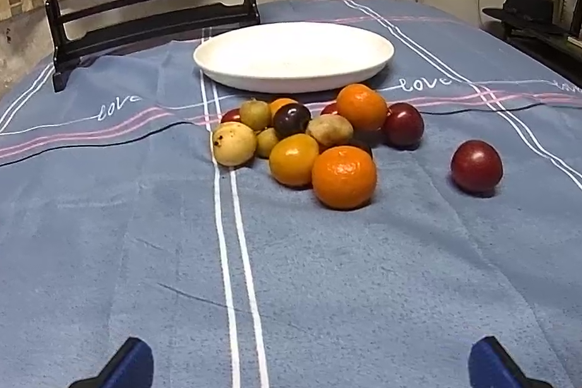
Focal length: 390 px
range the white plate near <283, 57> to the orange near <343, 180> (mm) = 319
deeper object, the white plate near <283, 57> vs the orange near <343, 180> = white plate
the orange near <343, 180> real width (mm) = 44
